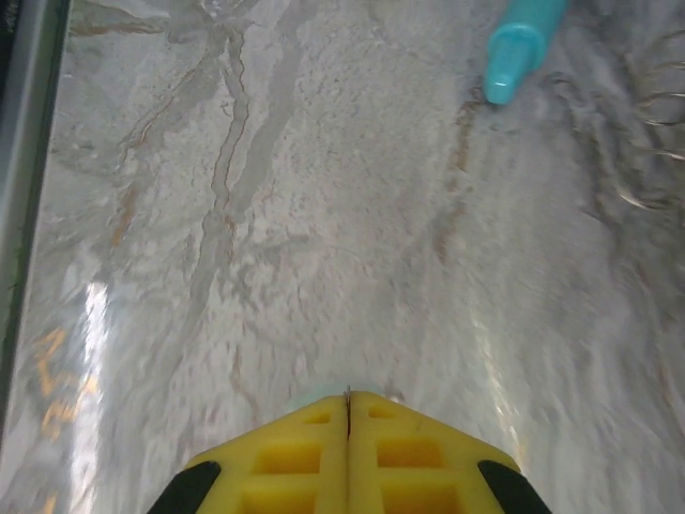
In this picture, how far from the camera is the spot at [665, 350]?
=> 194 mm
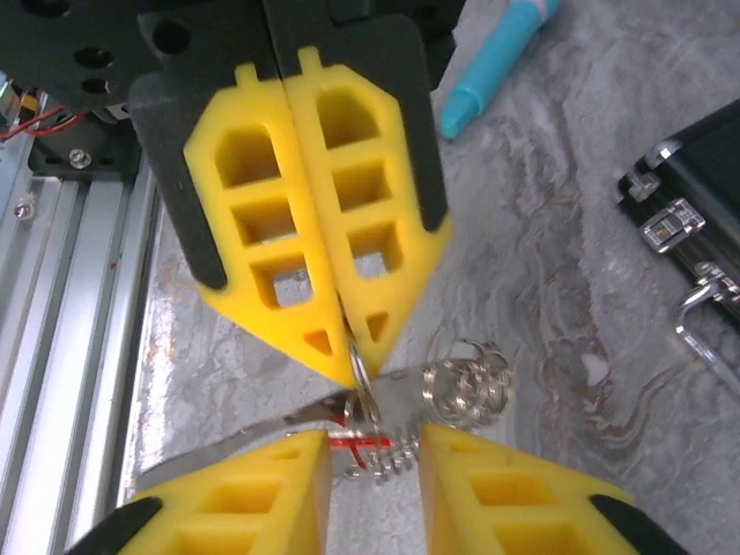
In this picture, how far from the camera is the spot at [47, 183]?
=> 315 mm
